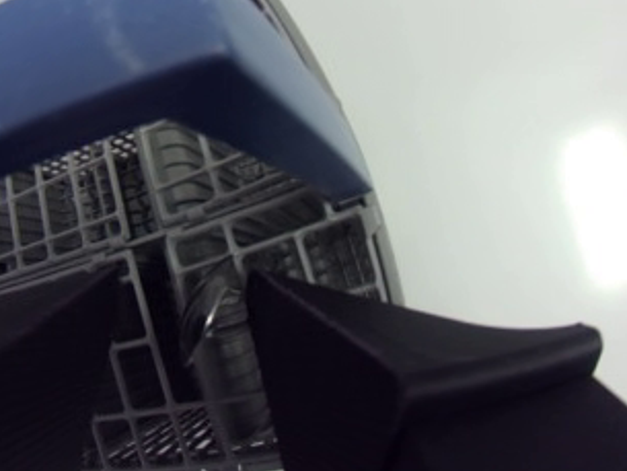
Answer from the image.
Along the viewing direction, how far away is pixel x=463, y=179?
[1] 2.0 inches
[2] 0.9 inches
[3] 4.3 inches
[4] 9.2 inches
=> [4]
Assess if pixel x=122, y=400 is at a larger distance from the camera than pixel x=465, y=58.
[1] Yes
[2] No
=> [2]
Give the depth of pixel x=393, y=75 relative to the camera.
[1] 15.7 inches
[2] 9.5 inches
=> [2]
